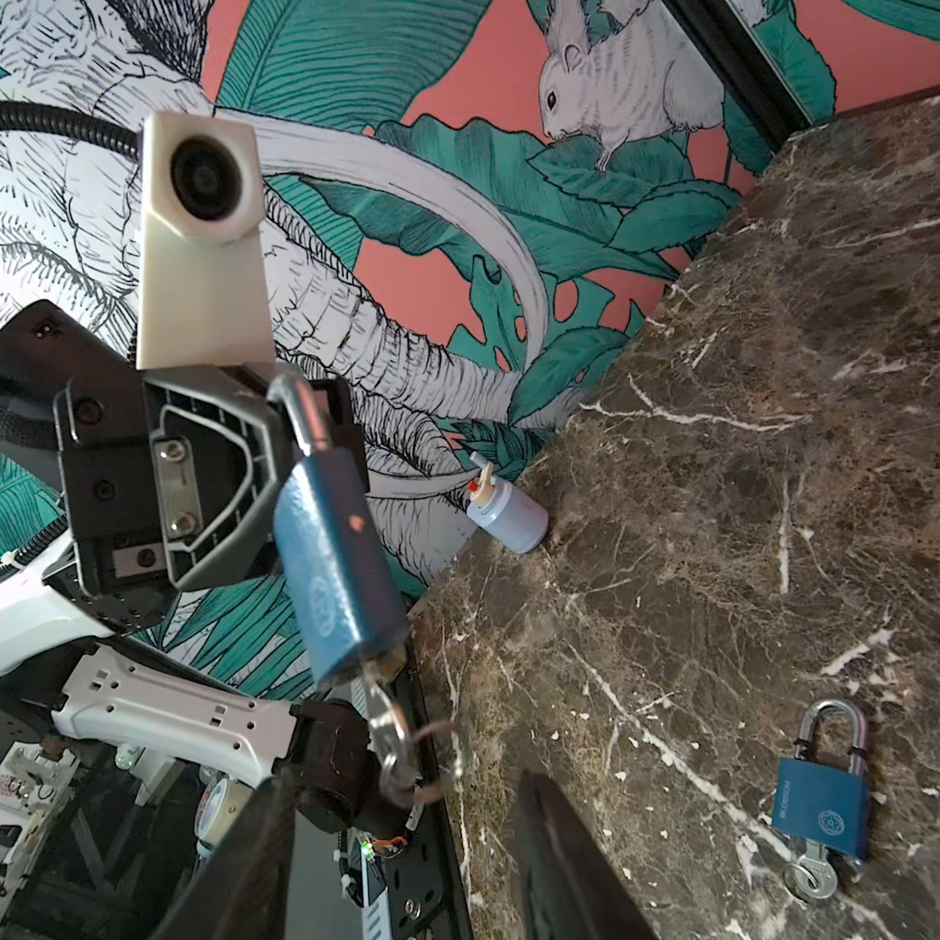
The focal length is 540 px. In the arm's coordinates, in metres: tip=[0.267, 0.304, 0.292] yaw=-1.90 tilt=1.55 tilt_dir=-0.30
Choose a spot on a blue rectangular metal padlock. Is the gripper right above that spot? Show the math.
Blue rectangular metal padlock: at (336, 562)
Spot straight below the gripper: right of the image
Offset right in the image ≈ 0.020 m (measured in the arm's xy plane; from this camera angle, the point appears left of the landing spot)
Offset up in the image ≈ 0.018 m
Image right, in the arm's axes = (cos(yaw), sin(yaw)) = (cos(-1.90), sin(-1.90)) = (-0.323, -0.946)
Image up, in the arm's axes = (-sin(yaw), cos(yaw)) = (0.946, -0.323)
Move = offset right × image right + offset up × image up = 0.020 × (-0.323, -0.946) + 0.018 × (0.946, -0.323) = (0.011, -0.025) m
Target = tip + move = (0.267, 0.304) + (0.011, -0.025) = (0.278, 0.279) m
Length of the move = √(0.011² + (-0.025)²) = 0.027 m
Lined up (within 0.02 m)? 0.027 ≥ 0.02, so no
